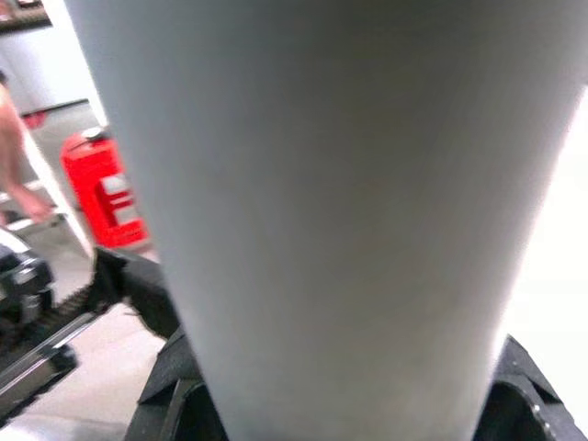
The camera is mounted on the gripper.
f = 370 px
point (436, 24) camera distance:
4 cm
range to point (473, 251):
5 cm
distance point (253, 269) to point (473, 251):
3 cm
